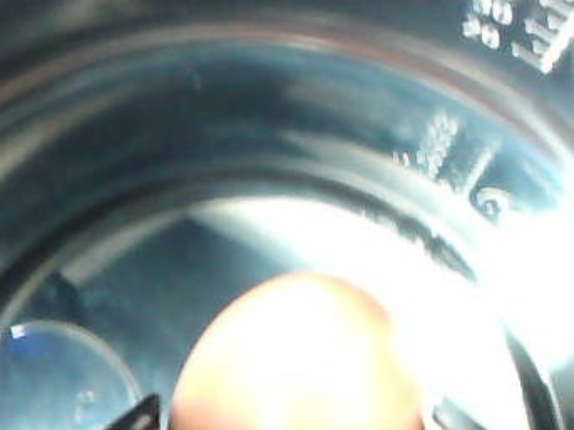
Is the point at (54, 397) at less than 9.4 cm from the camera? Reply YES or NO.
NO

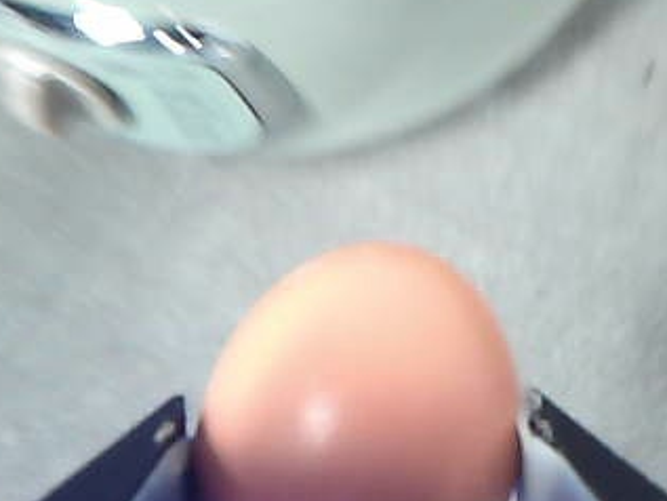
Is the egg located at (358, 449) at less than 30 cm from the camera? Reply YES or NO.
YES

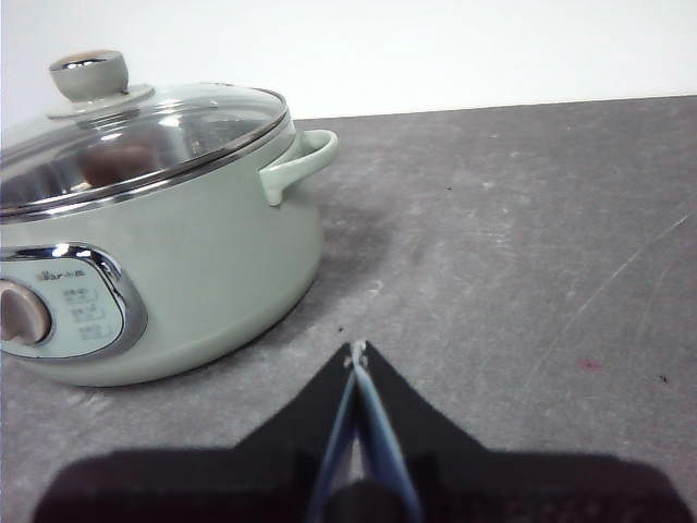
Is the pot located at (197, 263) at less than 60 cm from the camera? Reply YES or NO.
YES

